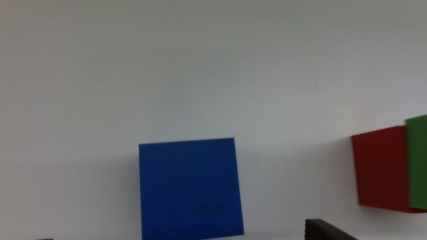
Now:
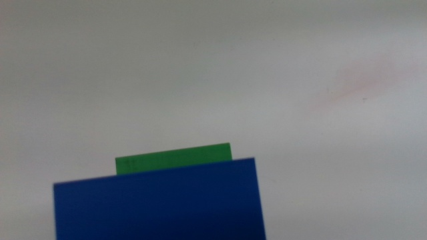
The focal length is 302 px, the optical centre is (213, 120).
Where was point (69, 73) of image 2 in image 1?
[280, 28]
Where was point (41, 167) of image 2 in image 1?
[232, 122]
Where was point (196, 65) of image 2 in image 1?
[417, 49]
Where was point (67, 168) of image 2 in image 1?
[259, 128]
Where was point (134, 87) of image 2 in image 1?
[347, 57]
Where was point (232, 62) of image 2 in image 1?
out of view
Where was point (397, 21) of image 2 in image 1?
out of view
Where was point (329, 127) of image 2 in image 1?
out of view
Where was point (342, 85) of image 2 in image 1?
out of view
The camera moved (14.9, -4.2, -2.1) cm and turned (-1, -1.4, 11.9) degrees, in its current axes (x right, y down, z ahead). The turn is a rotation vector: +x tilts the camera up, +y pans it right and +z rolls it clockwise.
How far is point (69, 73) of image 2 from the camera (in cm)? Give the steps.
Same point in image 1: (280, 28)
Lens distortion: small
Corrected for the turn = (280, 28) rotated by (1, 1.4, -11.9) degrees = (267, 9)
Disparity in x = 267 - 69 = 198 px
Pixels from centre = 267 - 213 = 54 px
Depth = (focal length * move right - pixels from centre * move ahead) / disparity = (302 * 14.9 - 54 * (-2.1)) / 198 = (4499.8 - (-113.4)) / 198 = 4613.2 / 198 = 23.3 cm
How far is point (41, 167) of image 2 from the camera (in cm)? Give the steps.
Same point in image 1: (232, 122)
Lens distortion: small
Corrected for the turn = (232, 122) rotated by (1, 1.4, -11.9) degrees = (239, 112)
Disparity in x = 239 - 41 = 198 px
Pixels from centre = 239 - 213 = 26 px
Depth = (focal length * move right - pixels from centre * move ahead) / disparity = (302 * 14.9 - 26 * (-2.1)) / 198 = (4499.8 - (-54.6)) / 198 = 4554.4 / 198 = 23.0 cm
